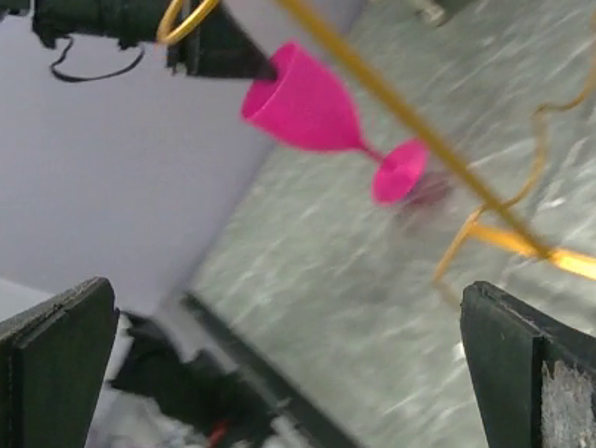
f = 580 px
From where the picture was taken, the spot at x=80, y=85 is about 79.4 cm away.
The camera's distance to the spot at x=413, y=121 comes out to 31.8 cm.
The spot at x=556, y=210 has a depth from the camera of 46.6 cm.
The camera sees the spot at x=540, y=306 at a depth of 43.3 cm.
Between the spot at x=256, y=121 and the spot at x=540, y=374, the lens is nearest to the spot at x=540, y=374.
From where the picture was taken, the spot at x=87, y=53 is about 79.0 cm away.
The spot at x=540, y=306 and the spot at x=556, y=210 are 8.5 cm apart.
